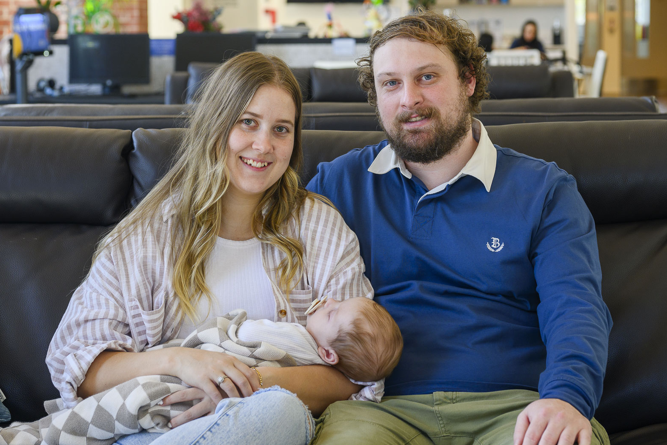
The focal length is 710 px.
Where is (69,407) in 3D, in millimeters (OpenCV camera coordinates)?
(-524, 367, 1397)

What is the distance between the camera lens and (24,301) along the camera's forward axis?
170 centimetres

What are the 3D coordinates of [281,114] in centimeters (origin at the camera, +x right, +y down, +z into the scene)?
(-11, -24, 155)

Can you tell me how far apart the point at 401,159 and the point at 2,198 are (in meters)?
0.98

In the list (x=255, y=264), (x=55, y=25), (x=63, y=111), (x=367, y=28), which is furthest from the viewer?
(x=367, y=28)

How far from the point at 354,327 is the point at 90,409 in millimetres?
529

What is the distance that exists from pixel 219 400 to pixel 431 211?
0.62m

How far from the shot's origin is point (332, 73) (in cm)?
342

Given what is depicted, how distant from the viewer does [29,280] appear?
1717 millimetres

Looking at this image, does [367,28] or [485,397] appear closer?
[485,397]

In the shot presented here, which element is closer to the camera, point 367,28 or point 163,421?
point 163,421

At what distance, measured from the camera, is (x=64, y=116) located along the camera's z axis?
2216 millimetres

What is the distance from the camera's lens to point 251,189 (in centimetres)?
154

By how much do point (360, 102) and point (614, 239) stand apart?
1.83 meters

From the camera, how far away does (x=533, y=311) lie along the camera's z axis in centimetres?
158

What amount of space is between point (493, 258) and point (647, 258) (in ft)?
1.55

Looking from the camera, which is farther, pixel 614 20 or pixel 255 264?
pixel 614 20

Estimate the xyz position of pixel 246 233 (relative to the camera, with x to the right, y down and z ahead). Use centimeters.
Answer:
(-20, 3, 162)

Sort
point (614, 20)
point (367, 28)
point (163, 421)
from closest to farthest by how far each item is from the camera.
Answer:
point (163, 421) → point (367, 28) → point (614, 20)

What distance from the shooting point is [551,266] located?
146 centimetres

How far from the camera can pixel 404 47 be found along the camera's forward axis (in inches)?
64.1

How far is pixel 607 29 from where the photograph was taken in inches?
580

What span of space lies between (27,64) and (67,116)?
270cm
